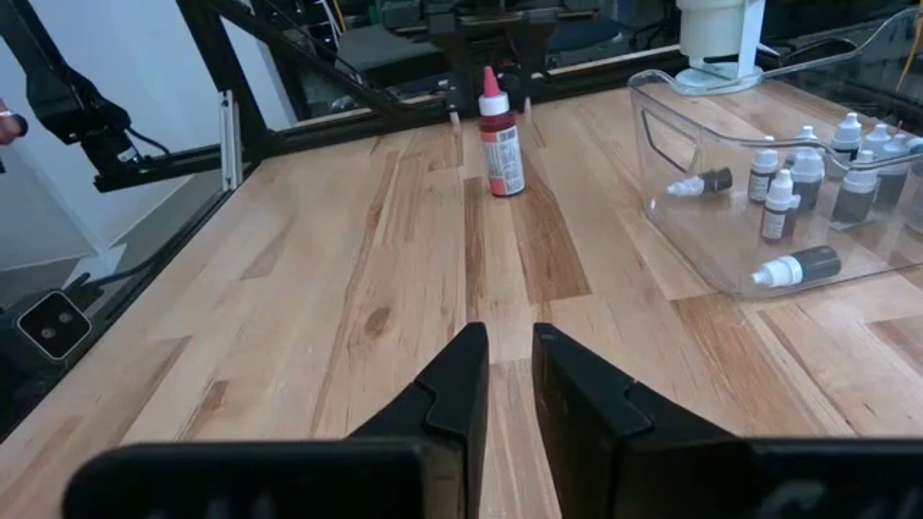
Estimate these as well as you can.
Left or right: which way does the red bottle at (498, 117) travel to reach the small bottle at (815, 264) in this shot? right
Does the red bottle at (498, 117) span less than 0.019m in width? nope
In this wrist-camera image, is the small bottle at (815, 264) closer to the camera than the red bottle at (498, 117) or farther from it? closer
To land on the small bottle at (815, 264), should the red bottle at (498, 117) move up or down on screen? down
